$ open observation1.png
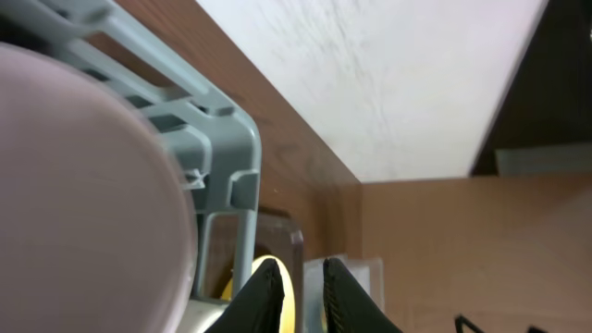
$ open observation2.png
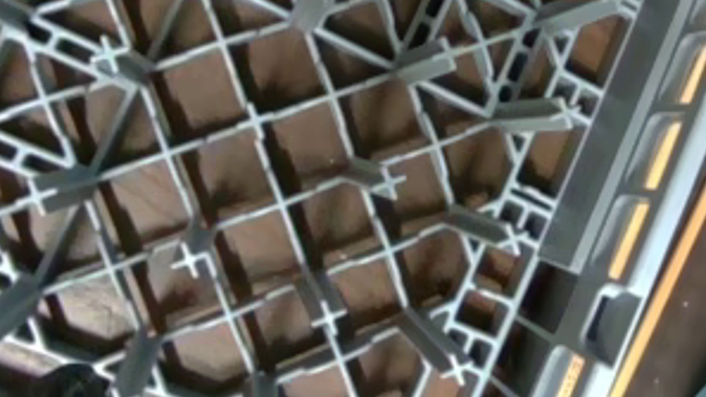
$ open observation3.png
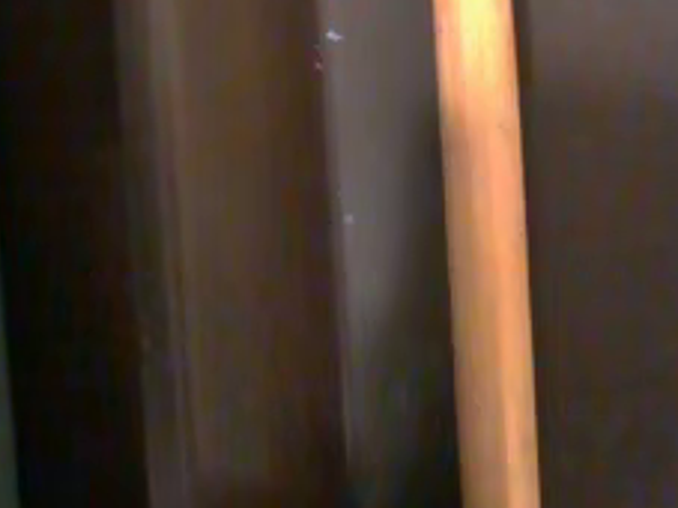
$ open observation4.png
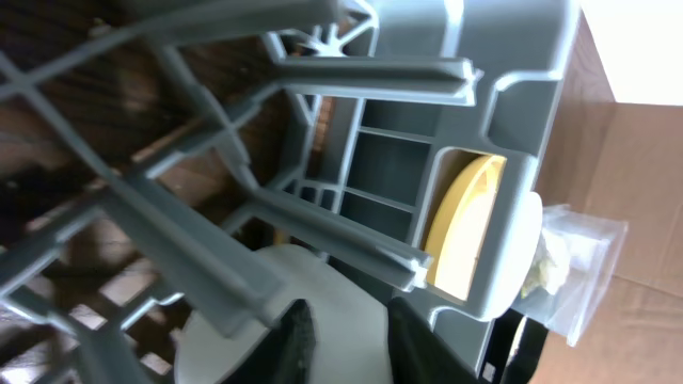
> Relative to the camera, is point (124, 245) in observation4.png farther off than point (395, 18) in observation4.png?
No.
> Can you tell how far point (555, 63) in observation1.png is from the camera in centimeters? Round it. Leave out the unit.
44
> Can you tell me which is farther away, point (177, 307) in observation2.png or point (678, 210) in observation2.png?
point (177, 307) in observation2.png
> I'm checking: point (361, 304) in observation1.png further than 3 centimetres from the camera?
Yes.
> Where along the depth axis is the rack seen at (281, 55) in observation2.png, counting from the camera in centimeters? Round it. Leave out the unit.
36
